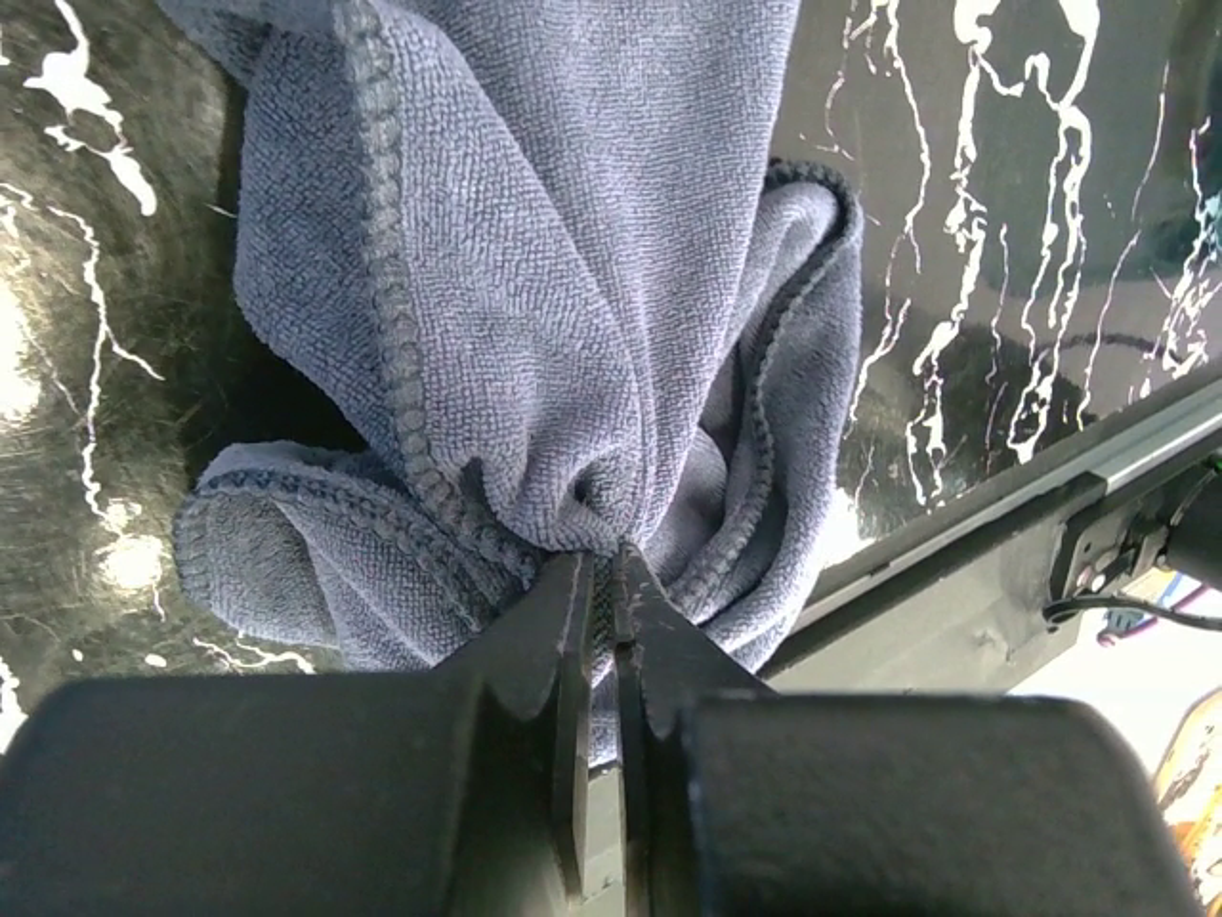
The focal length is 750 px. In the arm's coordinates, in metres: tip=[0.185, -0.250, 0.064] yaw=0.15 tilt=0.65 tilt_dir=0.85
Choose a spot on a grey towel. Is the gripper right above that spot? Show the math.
Grey towel: at (524, 239)
Where the gripper would land: (498, 455)
Gap right in the picture ≈ -0.009 m (as if seen from straight overhead; perspective puts the point's pixel right of the landing spot)
Gap up in the picture ≈ 0.061 m
Picture right, in the arm's axes = (cos(yaw), sin(yaw)) = (cos(0.15), sin(0.15)) = (0.989, 0.149)
Picture up, in the arm's axes = (-sin(yaw), cos(yaw)) = (-0.149, 0.989)
Move = gap right · picture right + gap up · picture up = -0.009 · (0.989, 0.149) + 0.061 · (-0.149, 0.989) = (-0.018, 0.059) m
Target = tip + move = (0.185, -0.250) + (-0.018, 0.059) = (0.167, -0.191) m
Distance to move = √((-0.018)² + 0.059²) = 0.062 m
Lined up (within 0.02 m)? 0.062 ≥ 0.02, so no
